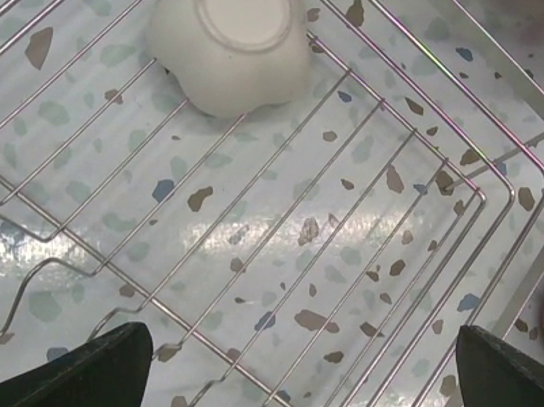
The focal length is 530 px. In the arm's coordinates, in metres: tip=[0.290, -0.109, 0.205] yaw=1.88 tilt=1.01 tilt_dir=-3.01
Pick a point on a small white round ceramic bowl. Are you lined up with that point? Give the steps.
Small white round ceramic bowl: pixel (227, 34)
Where the gripper would land if lowered vertically: (227, 329)
Error right in the picture ~ -0.014 m
Error up in the picture ~ 0.158 m
Picture right, in the arm's axes = (cos(yaw), sin(yaw)) = (cos(1.88), sin(1.88)) = (-0.304, 0.953)
Picture up, in the arm's axes = (-sin(yaw), cos(yaw)) = (-0.953, -0.304)
Move = error right * picture right + error up * picture up = -0.014 * (-0.304, 0.953) + 0.158 * (-0.953, -0.304) = (-0.146, -0.061) m
Target = tip + move = (0.290, -0.109) + (-0.146, -0.061) = (0.144, -0.170) m
Length of the move = sqrt((-0.146)**2 + (-0.061)**2) = 0.158 m
Lined up (within 0.02 m)? 0.158 >= 0.02, so no
